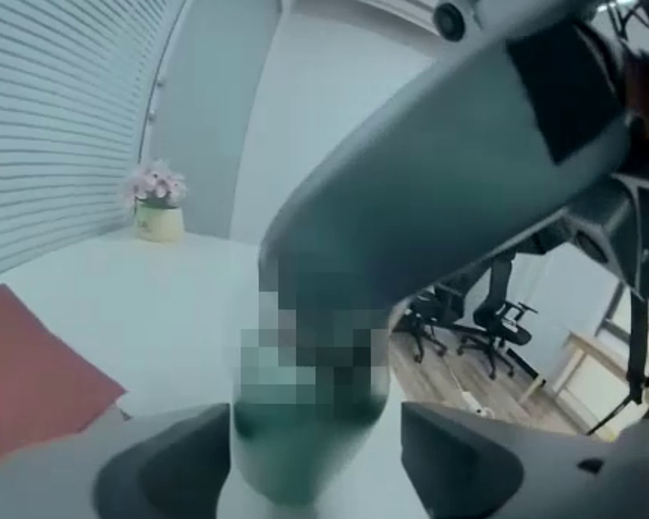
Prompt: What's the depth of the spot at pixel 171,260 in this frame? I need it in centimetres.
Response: 37.9 centimetres

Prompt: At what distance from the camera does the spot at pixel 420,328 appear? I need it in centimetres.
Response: 201.0 centimetres

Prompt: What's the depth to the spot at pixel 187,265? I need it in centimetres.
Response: 37.9 centimetres

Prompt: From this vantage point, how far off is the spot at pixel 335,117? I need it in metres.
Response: 1.705 metres

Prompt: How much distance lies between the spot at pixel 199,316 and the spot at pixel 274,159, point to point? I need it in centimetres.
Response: 166.1 centimetres

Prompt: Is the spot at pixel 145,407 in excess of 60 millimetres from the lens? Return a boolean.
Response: true

